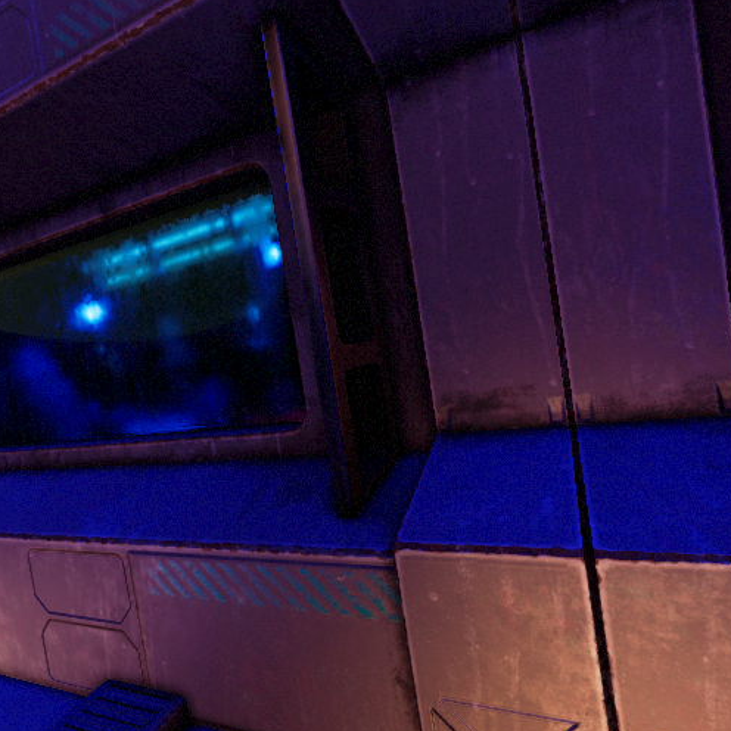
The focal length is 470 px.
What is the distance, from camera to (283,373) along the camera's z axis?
2.22 metres

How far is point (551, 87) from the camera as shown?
4.66ft

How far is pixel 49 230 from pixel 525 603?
279 centimetres

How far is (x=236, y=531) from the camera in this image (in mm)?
1607

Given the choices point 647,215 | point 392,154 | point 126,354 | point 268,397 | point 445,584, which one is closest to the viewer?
point 445,584

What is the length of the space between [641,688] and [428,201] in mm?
1395

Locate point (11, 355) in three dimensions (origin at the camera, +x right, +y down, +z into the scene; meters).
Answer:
(-2.31, -0.06, 2.98)

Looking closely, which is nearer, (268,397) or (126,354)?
(268,397)

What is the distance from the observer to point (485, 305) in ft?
5.11

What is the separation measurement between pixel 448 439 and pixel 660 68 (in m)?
1.22

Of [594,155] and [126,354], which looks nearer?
[594,155]

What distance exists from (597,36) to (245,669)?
7.31 ft

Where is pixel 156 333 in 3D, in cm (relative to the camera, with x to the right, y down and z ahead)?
(-112, -17, 249)

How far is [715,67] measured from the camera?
137 cm

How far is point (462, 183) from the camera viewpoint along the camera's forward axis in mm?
1543

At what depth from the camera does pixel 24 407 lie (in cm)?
298

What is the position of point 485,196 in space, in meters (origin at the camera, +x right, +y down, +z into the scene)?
(0.38, -0.54, 1.52)

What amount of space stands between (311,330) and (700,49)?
4.31ft

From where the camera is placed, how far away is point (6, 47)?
5.55 ft

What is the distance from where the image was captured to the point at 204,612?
160 centimetres

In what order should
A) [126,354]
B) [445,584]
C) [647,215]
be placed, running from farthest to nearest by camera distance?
1. [126,354]
2. [647,215]
3. [445,584]

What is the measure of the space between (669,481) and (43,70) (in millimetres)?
2347

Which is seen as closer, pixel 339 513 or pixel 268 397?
pixel 339 513
